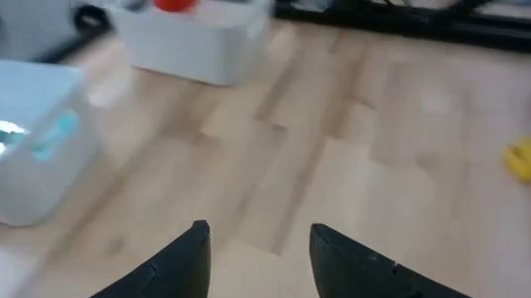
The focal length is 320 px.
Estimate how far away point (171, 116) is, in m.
0.383
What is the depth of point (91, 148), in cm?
32.7
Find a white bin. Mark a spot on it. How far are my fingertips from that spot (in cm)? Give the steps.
Where the fingertips would meet: at (261, 236), depth ≈ 11.0 cm
White bin: at (202, 44), depth ≈ 37.7 cm
Forward = object depth - fingertip depth = 37.7 - 11.0 = 26.7 cm
Right of the fingertips ≈ -4.5 cm
Down from the fingertips ≈ -18.0 cm
Total distance = √(forward² + right² + down²) = √(26.7² + (-4.5)² + (-18.0)²) = 32.5 cm
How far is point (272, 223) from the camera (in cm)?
27.7
